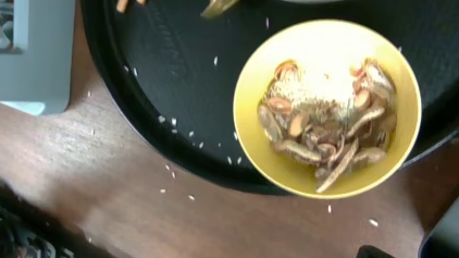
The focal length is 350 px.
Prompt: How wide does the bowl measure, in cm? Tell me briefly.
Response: I'd put it at 12.1 cm.

